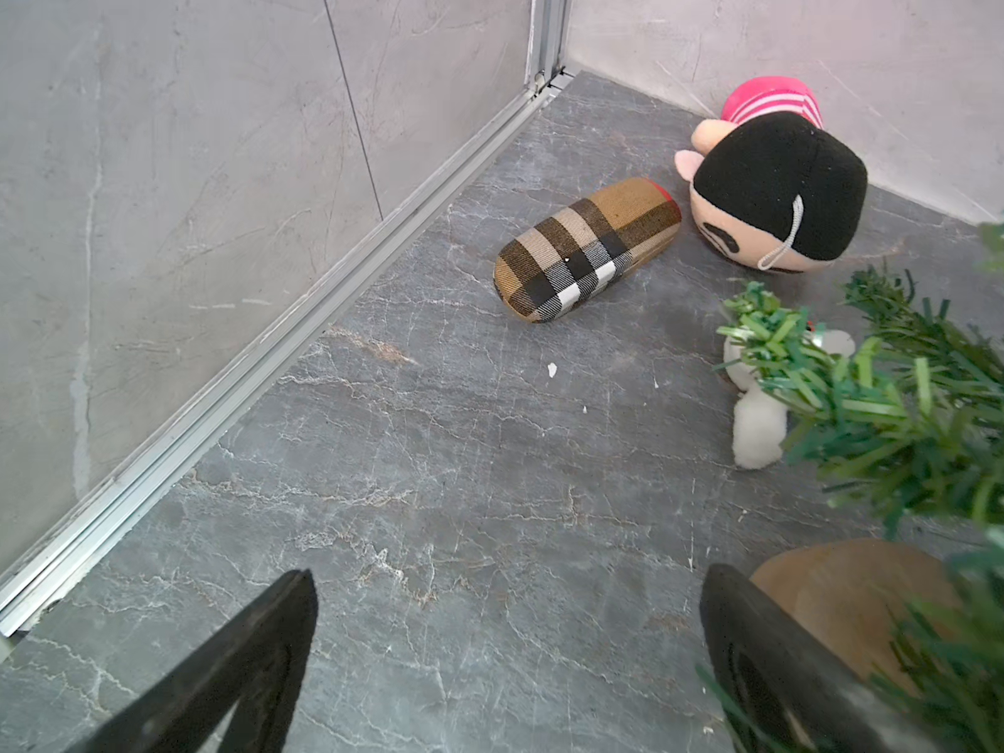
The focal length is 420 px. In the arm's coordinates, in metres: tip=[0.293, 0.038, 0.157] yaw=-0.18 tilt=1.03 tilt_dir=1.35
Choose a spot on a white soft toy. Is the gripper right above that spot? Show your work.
White soft toy: at (758, 427)
Spot straight below the gripper: (491, 622)
Gap right in the image: about 0.160 m
Gap up in the image: about 0.094 m
Image right, in the arm's axes = (cos(yaw), sin(yaw)) = (cos(-0.18), sin(-0.18)) = (0.984, -0.179)
Image up, in the arm's axes = (-sin(yaw), cos(yaw)) = (0.179, 0.984)
Move = gap right * image right + gap up * image up = 0.160 * (0.984, -0.179) + 0.094 * (0.179, 0.984) = (0.174, 0.064) m
Target = tip + move = (0.293, 0.038) + (0.174, 0.064) = (0.467, 0.102) m
Distance to move = sqrt(0.174^2 + 0.064^2) = 0.185 m
Lined up (within 0.02 m)? 0.185 >= 0.02, so no
